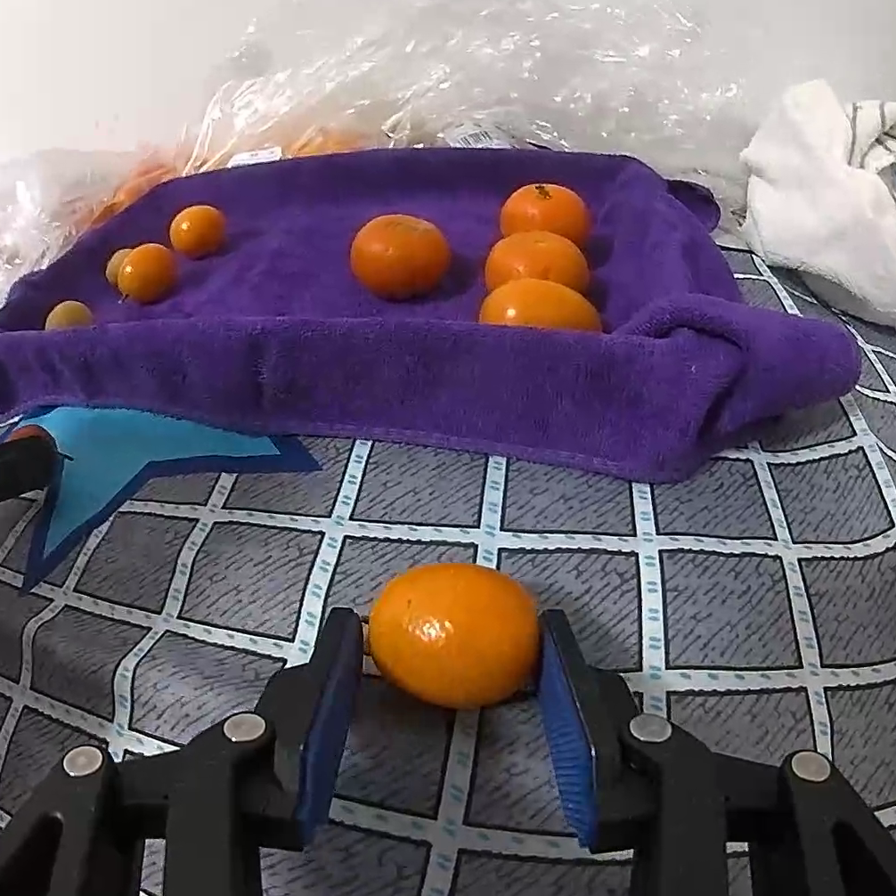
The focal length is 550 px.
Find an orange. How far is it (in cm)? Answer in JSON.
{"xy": [452, 632], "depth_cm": 10.2}
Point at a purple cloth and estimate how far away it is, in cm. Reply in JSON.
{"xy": [269, 338], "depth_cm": 16.1}
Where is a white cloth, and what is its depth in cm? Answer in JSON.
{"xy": [848, 190], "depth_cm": 17.9}
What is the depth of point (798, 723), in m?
0.101
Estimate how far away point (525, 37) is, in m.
0.302
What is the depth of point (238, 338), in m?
0.163
